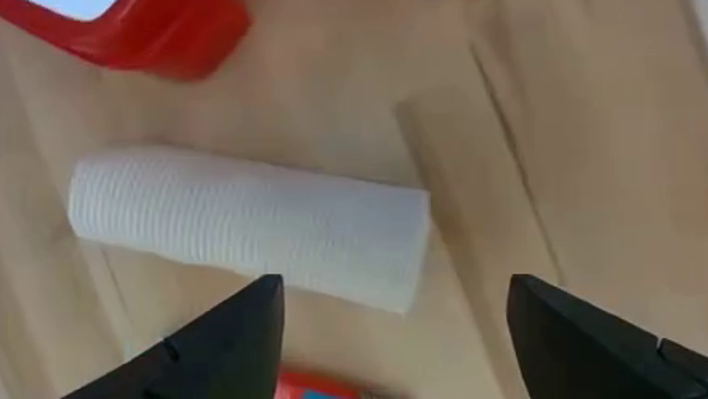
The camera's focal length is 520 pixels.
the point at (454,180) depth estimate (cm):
24.3
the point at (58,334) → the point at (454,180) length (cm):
22.0
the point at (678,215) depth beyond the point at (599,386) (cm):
15.7
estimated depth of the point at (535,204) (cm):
24.0
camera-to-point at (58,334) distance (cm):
27.2
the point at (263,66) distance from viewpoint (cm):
25.4
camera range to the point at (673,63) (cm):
22.8
